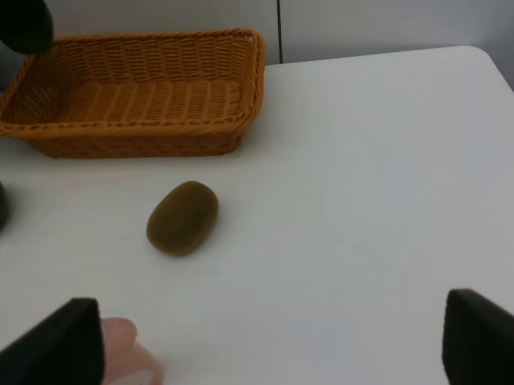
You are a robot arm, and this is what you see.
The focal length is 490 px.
The estimated width of the brown kiwi is 8.0 centimetres.
Looking through the camera, the brown kiwi is about 45.5 centimetres away.
